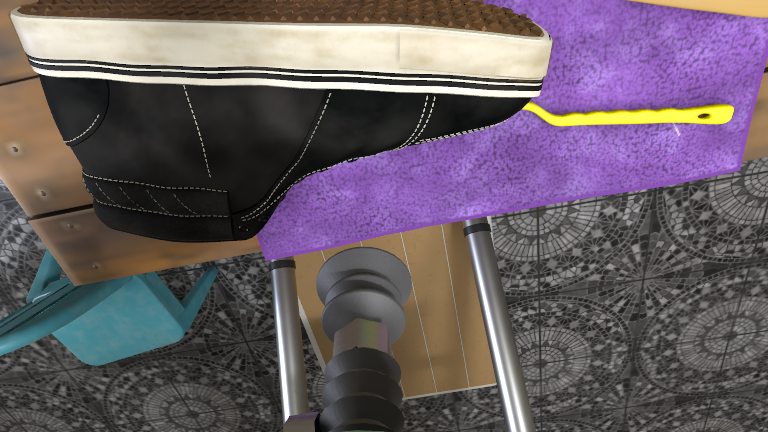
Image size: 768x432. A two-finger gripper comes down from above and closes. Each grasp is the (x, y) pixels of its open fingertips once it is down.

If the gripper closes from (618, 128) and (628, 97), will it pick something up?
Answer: Yes

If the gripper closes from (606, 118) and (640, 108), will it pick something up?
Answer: No

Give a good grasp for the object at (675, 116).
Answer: [[617, 133], [630, 91]]

